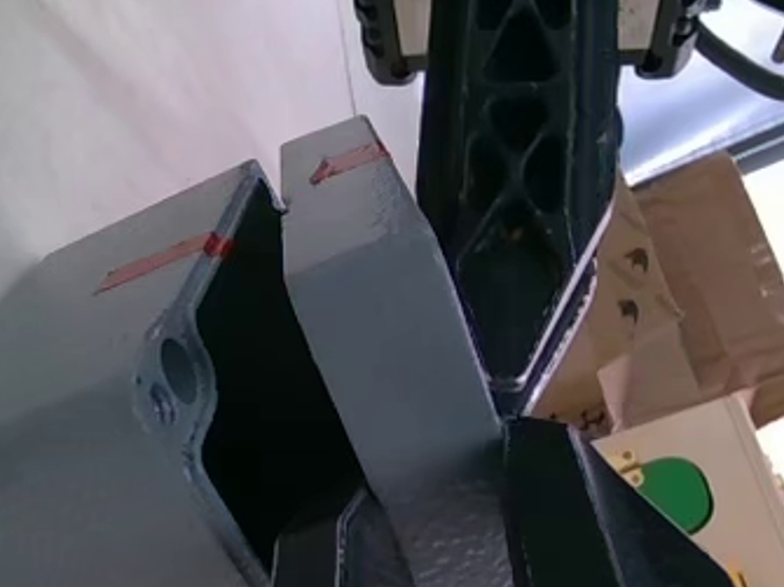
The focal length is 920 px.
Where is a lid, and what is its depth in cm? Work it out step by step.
Pixel: (396, 382)
Endpoints: (362, 470), (497, 416)
Apparent span = √((497 - 362)² + (470 - 416)²) = 145 px
True span ≈ 1.5 cm
Depth = focal length · true span / apparent span = 920 · 1.5 / 145 = 9.5 cm
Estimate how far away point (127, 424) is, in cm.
9.0
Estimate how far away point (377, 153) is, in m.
0.11
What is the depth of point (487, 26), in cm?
12.8
